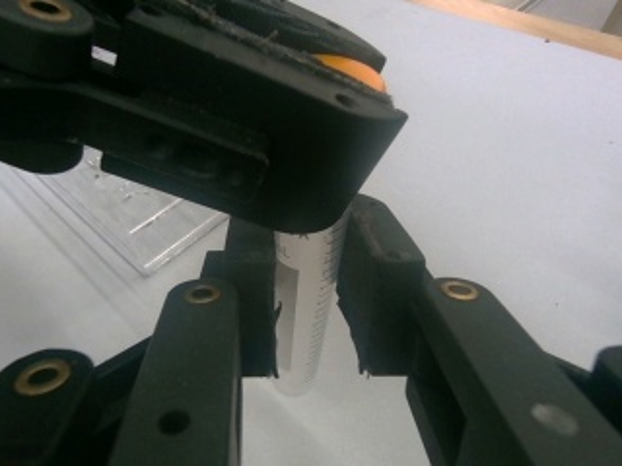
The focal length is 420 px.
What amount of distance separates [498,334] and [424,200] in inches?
7.64

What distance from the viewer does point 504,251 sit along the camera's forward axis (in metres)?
0.231

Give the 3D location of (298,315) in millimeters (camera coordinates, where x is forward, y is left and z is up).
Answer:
(99, 3, -19)

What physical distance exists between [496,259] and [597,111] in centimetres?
17.2

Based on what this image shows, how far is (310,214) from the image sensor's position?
0.064 metres

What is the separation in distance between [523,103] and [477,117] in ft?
0.136

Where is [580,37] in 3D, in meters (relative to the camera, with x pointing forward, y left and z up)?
(0.438, -0.264, 0.193)

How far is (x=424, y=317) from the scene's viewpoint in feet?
0.246

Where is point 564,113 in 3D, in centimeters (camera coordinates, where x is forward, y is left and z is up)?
(31.5, -17.9, 8.5)

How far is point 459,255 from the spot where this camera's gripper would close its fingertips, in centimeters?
13.9

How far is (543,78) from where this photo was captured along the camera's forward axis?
345mm

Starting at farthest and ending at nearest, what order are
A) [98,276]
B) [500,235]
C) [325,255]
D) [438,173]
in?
[438,173], [500,235], [98,276], [325,255]

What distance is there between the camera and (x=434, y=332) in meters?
0.070

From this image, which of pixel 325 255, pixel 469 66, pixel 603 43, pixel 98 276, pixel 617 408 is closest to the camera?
pixel 617 408

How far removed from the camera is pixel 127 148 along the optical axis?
62 mm

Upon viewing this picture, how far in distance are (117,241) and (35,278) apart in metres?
0.044

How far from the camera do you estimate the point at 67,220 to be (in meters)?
0.231

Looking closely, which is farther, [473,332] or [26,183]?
[26,183]

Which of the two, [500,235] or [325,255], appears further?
[500,235]

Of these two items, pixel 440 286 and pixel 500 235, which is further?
pixel 500 235

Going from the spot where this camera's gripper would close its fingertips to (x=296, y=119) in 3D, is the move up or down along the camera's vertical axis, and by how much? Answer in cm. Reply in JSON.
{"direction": "up", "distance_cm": 2.1}

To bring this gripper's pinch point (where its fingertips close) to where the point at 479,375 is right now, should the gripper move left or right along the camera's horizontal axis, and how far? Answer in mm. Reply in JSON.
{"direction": "right", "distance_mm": 22}

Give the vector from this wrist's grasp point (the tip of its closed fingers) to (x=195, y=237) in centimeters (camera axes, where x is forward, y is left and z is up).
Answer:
(11.2, 6.2, 0.4)

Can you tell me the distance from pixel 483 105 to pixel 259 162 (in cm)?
30.5

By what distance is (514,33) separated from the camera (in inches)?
15.50

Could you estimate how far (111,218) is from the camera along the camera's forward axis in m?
0.232

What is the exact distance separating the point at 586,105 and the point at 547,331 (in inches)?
8.03
